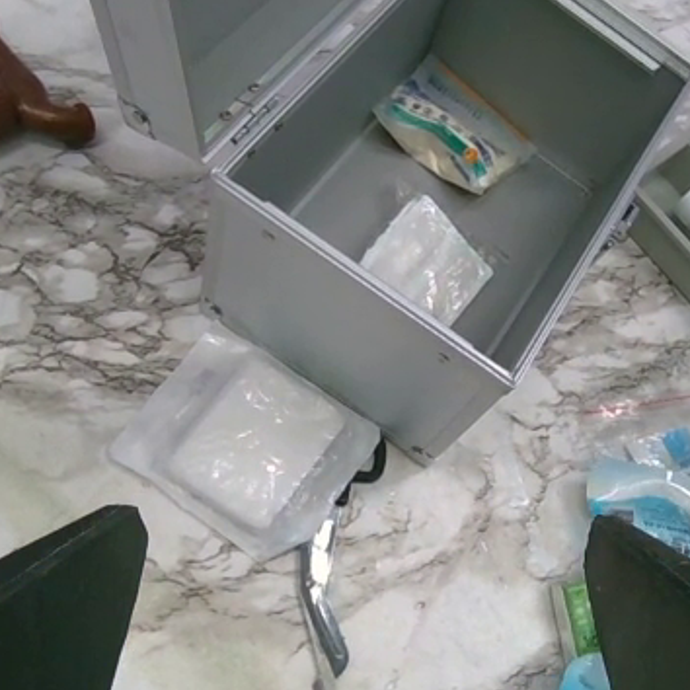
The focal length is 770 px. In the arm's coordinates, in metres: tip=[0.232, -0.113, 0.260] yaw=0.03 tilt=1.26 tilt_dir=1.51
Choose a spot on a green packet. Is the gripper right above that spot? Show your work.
Green packet: at (572, 605)
Going straight down, the gripper lands at: (237, 656)
Gap right in the picture: about 0.176 m
Gap up in the picture: about 0.030 m
Picture right, in the arm's axes = (cos(yaw), sin(yaw)) = (cos(0.03), sin(0.03)) = (1.000, 0.030)
Picture up, in the arm's axes = (-sin(yaw), cos(yaw)) = (-0.030, 1.000)
Move = gap right * picture right + gap up * picture up = 0.176 * (1.000, 0.030) + 0.030 * (-0.030, 1.000) = (0.175, 0.035) m
Target = tip + move = (0.232, -0.113) + (0.175, 0.035) = (0.407, -0.078) m
Distance to move = sqrt(0.175^2 + 0.035^2) = 0.178 m
Lined up (within 0.02 m)? 0.178 >= 0.02, so no
